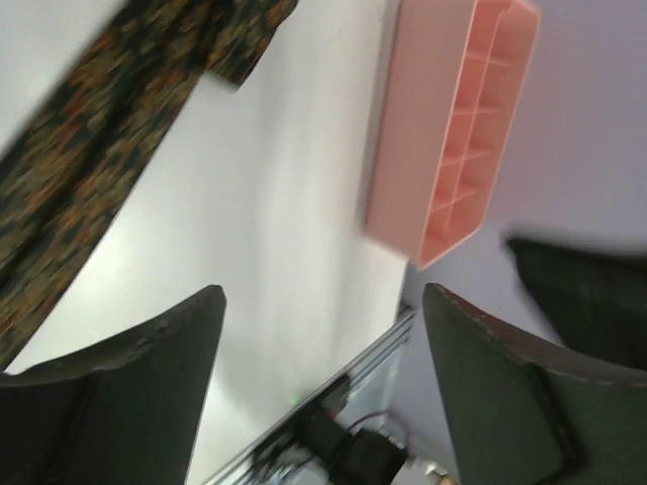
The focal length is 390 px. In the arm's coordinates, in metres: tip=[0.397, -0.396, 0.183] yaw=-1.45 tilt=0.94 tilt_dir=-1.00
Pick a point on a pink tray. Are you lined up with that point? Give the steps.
Pink tray: at (461, 51)
Spot straight below the gripper: (119, 189)
Offset right in the picture ~ 0.299 m
Offset up in the picture ~ 0.059 m
Picture right, in the arm's axes = (cos(yaw), sin(yaw)) = (cos(-1.45), sin(-1.45)) = (0.121, -0.993)
Picture up, in the arm's axes = (-sin(yaw), cos(yaw)) = (0.993, 0.121)
Move = offset right * picture right + offset up * picture up = 0.299 * (0.121, -0.993) + 0.059 * (0.993, 0.121) = (0.095, -0.290) m
Goal = tip + move = (0.397, -0.396) + (0.095, -0.290) = (0.492, -0.686) m
Length of the move = sqrt(0.095**2 + (-0.290)**2) = 0.305 m
Lined up (within 0.02 m)? 0.305 >= 0.02, so no
